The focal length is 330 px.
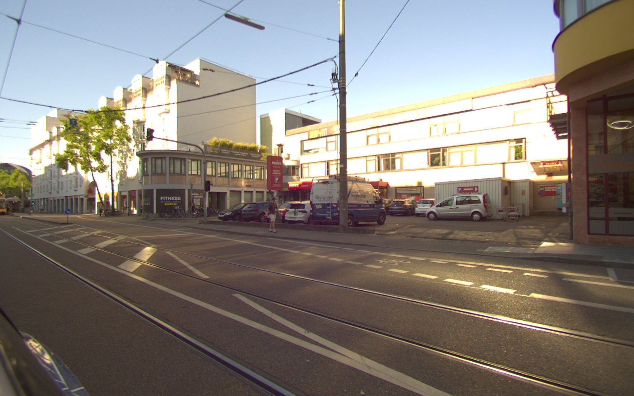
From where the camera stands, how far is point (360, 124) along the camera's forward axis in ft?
123

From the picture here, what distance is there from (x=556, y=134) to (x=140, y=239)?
97.0 ft

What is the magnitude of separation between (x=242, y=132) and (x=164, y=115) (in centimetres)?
1040

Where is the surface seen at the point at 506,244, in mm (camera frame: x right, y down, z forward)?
(5083, 1198, 8617)

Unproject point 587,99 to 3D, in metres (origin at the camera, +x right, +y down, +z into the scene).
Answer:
(9.05, -3.11, 10.83)

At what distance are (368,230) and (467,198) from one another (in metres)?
12.5

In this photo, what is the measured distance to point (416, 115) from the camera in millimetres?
33486

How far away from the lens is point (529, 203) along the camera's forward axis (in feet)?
80.7

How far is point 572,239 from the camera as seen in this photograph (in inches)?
336

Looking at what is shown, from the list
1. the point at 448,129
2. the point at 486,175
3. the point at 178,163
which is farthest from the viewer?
the point at 178,163

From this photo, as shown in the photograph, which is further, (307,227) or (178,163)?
(178,163)

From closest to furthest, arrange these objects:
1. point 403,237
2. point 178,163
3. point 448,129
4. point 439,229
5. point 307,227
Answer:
point 403,237, point 439,229, point 307,227, point 448,129, point 178,163

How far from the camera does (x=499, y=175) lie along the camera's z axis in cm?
2242

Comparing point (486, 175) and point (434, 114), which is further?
point (434, 114)

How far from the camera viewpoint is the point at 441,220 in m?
14.3

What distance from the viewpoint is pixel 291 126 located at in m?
44.2

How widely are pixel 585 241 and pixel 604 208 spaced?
3.46 metres

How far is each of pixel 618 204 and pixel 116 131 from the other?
48.0 metres

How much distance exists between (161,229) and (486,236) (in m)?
12.0

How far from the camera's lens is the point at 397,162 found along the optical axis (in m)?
34.4

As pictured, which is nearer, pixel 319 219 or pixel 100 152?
pixel 319 219

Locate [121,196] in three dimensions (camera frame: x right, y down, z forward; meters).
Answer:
(-32.74, -0.09, 56.51)

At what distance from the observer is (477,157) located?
29.4m
